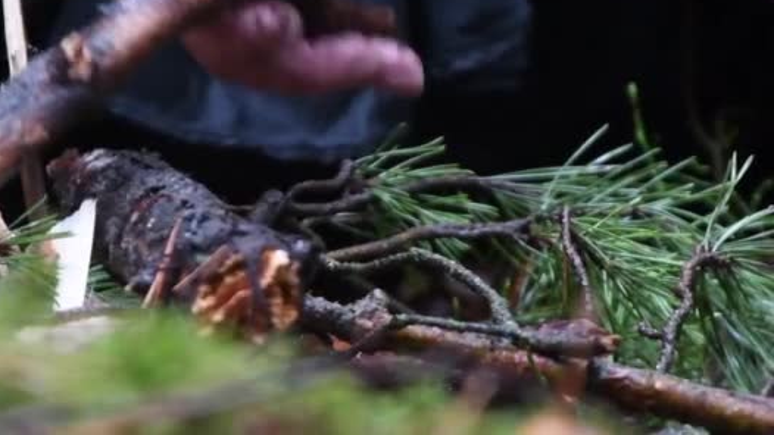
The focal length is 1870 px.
Distance, the fallen branch @ (409, 188) to the long wooden stick @ (16, 66)? Use centimetres.
Answer:
23
How much is the width of the broken bark piece @ (199, 241)? Use centimetres.
Answer:
5
Along the viewing direction, how far away is the long wooden stick @ (16, 66)? Use centimetres.
Answer:
103
